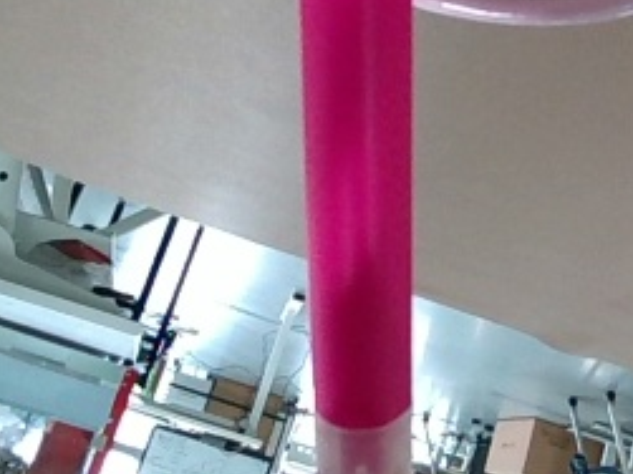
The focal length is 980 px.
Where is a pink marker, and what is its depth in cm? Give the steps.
Location: (359, 54)
Edges: (306, 170), (409, 170)
Apparent span = 409 - 306 = 103 px
Physical span ~ 1.3 cm
Distance from the camera = focal length * physical span / apparent span = 980 * 1.3 / 103 = 12.4 cm
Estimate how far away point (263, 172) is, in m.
0.596
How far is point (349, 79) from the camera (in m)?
0.117
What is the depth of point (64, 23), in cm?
46.6
